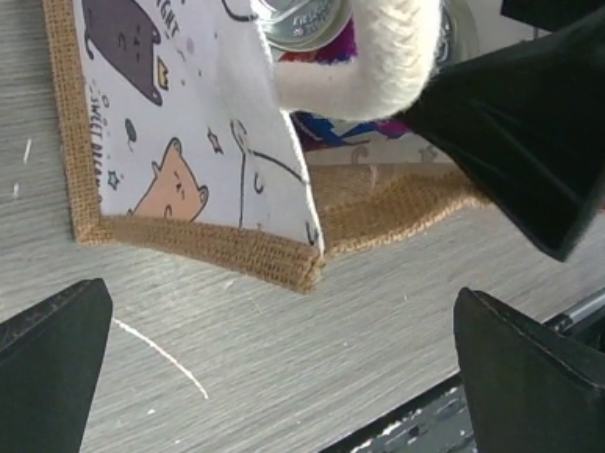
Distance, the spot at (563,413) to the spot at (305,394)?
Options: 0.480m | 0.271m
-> 0.271m
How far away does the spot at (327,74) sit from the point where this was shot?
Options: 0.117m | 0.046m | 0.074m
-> 0.117m
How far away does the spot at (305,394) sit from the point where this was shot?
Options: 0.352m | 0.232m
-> 0.352m
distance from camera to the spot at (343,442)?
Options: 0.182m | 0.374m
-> 0.374m
